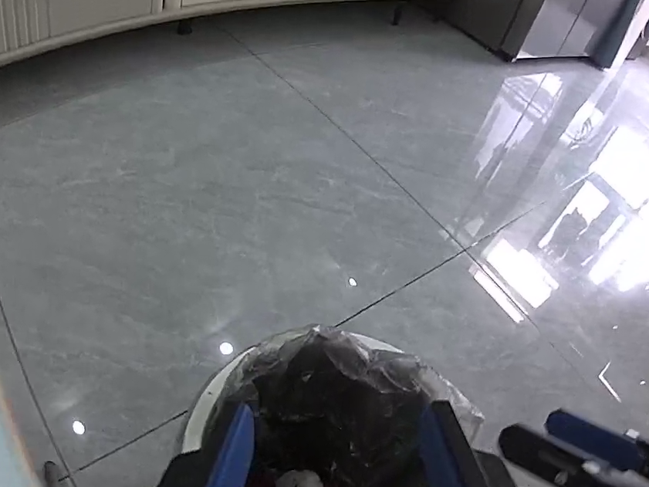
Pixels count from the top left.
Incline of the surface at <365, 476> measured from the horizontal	77 deg
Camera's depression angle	48 deg
